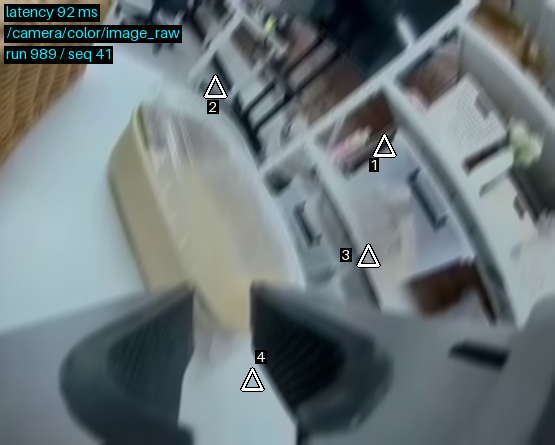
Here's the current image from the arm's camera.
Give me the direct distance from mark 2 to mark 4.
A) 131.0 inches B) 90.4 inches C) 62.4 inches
B
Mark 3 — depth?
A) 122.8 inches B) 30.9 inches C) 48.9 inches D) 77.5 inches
B
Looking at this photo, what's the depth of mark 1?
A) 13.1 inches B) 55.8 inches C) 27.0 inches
B
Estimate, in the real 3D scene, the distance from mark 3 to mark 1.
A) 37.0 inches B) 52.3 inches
A
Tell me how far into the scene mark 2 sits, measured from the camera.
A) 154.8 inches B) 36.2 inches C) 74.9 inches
C
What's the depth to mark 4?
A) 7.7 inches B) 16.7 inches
A
